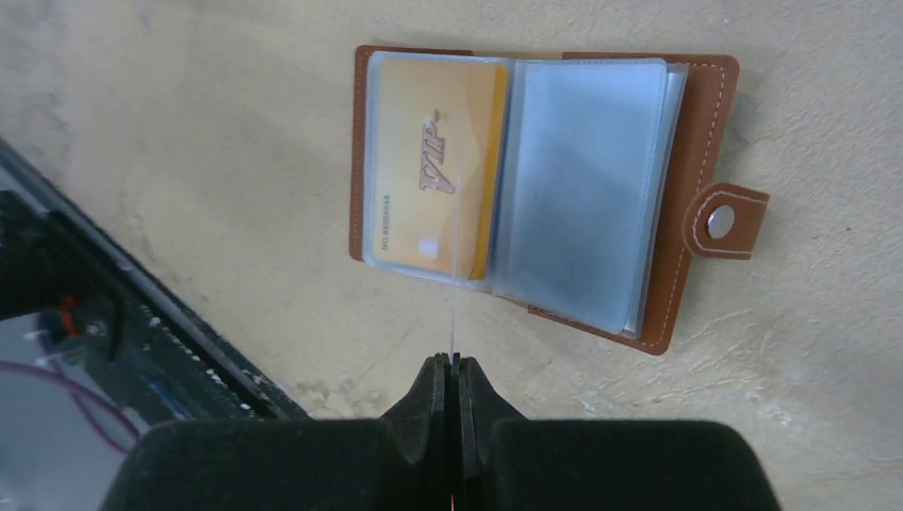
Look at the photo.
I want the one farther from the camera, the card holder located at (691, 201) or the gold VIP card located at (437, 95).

the gold VIP card

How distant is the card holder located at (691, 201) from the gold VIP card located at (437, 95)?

10.1 cm

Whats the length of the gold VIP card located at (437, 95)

8.8 cm

